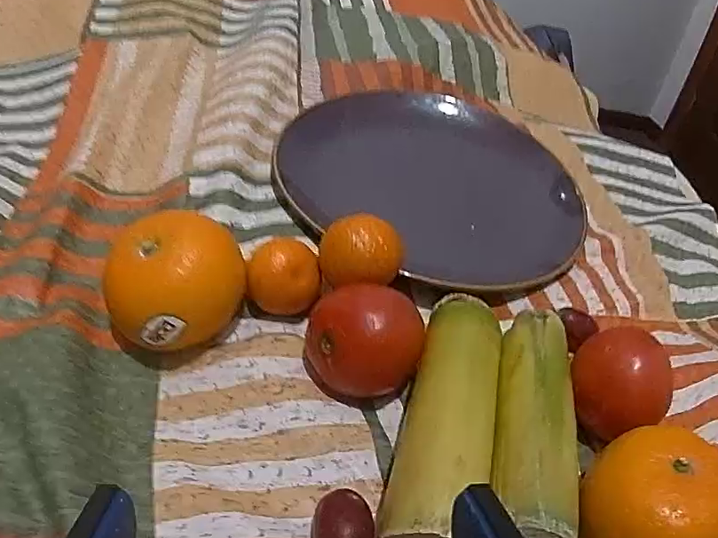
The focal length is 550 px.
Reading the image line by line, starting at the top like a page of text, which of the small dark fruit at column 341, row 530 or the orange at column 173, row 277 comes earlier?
the orange
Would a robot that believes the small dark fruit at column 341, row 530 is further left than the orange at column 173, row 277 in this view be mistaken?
yes
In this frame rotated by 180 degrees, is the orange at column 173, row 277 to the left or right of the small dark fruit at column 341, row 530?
right
